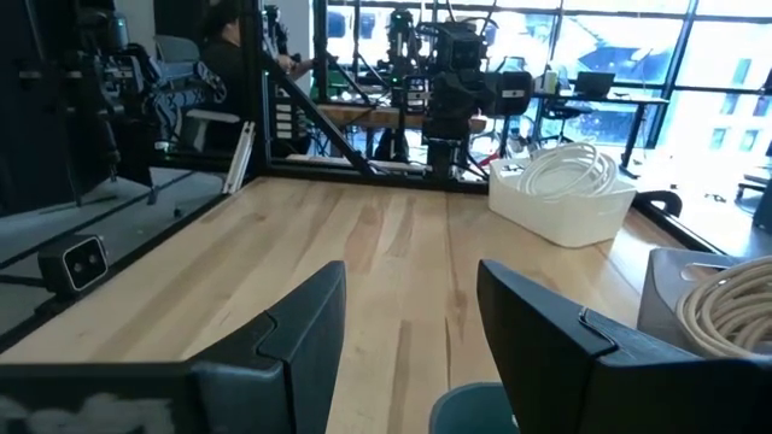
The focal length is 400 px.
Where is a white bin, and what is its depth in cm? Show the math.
Location: (563, 191)
Opposite edges: (490, 191), (623, 220)
Apparent span = sqrt((623 - 490)^2 + (220 - 191)^2) = 136 px
True span ≈ 19.8 cm
Depth = focal length * true span / apparent span = 400 * 19.8 / 136 = 58.2 cm
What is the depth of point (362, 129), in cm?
176.2
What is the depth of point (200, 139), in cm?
87.2
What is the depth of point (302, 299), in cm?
8.2
